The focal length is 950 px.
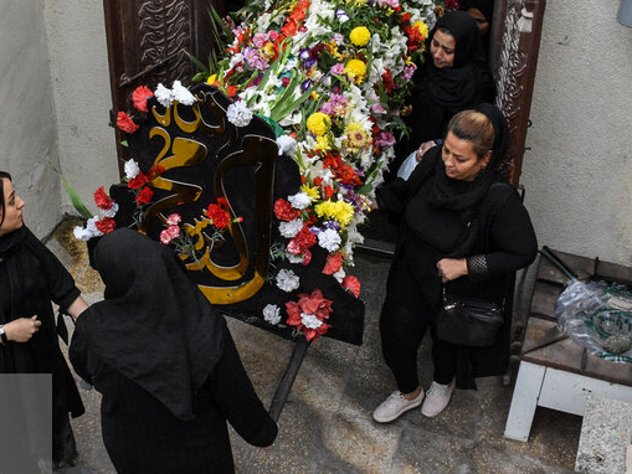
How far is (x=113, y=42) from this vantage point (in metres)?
4.20

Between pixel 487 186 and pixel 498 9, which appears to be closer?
pixel 487 186

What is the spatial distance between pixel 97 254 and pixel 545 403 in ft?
7.59

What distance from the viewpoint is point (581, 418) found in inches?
179

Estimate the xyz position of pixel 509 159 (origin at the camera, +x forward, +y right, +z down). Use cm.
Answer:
(411, 82, -33)

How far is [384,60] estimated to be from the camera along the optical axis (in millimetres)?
4352

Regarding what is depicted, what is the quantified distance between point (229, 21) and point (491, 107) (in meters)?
1.65

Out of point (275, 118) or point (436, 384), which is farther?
point (436, 384)

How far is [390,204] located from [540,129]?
0.94 m

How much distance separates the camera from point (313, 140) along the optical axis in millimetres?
3731

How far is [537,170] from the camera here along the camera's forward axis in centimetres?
468

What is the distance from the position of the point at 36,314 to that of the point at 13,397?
36 centimetres

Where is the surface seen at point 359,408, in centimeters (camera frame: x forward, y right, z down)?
(455, 20, 81)

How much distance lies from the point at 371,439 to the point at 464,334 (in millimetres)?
716

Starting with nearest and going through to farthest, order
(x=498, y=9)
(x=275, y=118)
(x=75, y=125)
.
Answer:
(x=275, y=118), (x=498, y=9), (x=75, y=125)

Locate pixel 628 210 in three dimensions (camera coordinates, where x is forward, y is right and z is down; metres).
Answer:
(4.69, 1.49, -0.13)

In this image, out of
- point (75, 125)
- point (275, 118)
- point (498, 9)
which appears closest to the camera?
point (275, 118)

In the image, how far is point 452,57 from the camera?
4.44 meters

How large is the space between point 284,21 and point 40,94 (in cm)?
166

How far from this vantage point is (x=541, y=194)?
15.6ft

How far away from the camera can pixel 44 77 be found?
5.17 metres

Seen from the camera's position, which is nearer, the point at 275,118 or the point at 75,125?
the point at 275,118

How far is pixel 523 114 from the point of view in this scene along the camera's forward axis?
156 inches
